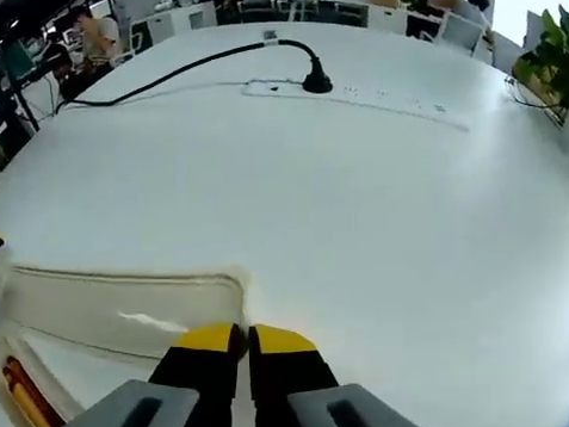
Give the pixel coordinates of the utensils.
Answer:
[29,397]

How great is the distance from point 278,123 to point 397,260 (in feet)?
0.550

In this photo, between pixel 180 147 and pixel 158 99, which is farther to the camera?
pixel 158 99

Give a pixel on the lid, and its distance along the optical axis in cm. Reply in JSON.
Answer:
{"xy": [118, 310], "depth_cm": 11.9}

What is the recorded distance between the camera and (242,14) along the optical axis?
279.6 cm

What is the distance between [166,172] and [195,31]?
0.765 metres

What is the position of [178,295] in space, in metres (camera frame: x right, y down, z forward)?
(-0.059, 0.047, 0.128)

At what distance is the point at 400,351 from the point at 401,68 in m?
0.437

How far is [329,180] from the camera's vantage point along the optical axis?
0.186m

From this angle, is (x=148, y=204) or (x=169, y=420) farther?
(x=148, y=204)

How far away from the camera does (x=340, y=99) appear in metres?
0.269

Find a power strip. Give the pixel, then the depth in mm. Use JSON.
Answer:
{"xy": [369, 103], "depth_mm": 264}

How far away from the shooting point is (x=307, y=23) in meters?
0.624

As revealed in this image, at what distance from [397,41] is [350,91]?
18.25 inches

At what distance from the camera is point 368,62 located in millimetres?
367

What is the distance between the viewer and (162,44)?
0.579 metres

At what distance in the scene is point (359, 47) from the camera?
1.435 ft

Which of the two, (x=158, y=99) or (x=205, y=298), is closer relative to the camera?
(x=205, y=298)

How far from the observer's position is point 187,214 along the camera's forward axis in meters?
0.169

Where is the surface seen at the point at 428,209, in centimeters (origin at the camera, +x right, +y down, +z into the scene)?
(11.1, -0.3, 16.9)
